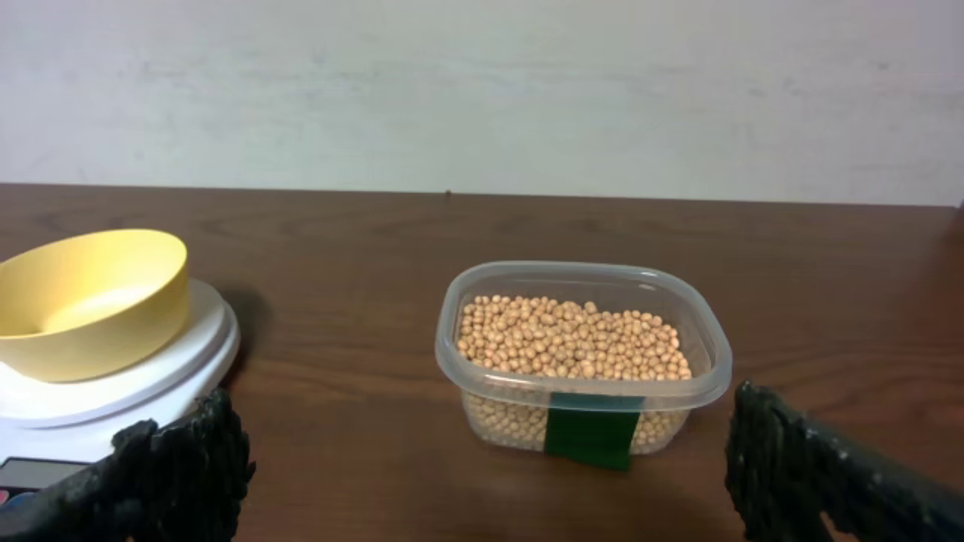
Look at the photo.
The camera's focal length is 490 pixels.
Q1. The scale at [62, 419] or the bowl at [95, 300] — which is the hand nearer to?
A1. scale

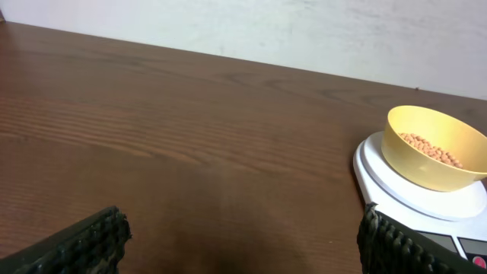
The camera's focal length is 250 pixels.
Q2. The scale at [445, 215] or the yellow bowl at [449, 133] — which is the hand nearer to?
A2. scale

